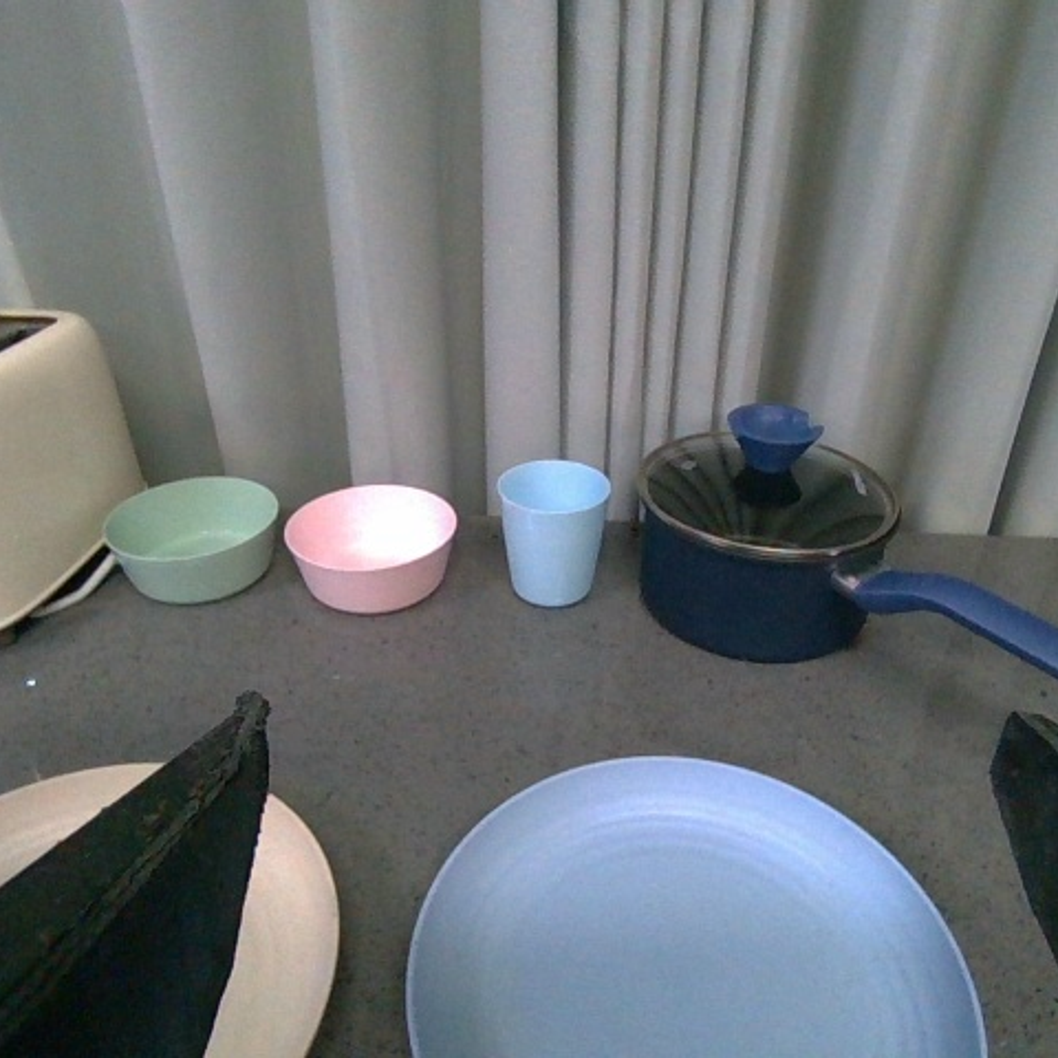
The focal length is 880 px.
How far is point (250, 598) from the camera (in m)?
0.60
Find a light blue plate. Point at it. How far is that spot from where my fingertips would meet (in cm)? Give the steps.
Where the fingertips would meet: at (620, 737), depth: about 10.0 cm
Light blue plate: at (646, 904), depth: about 39.3 cm
Ahead = object depth - fingertip depth = 39.3 - 10.0 = 29.3 cm
Right of the fingertips: about 3.5 cm
Down from the fingertips: about 14.1 cm
Total distance = sqrt(ahead^2 + right^2 + down^2) = sqrt(29.3^2 + 3.5^2 + 14.1^2) = 32.7 cm
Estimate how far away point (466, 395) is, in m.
0.68
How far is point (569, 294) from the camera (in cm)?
61.4
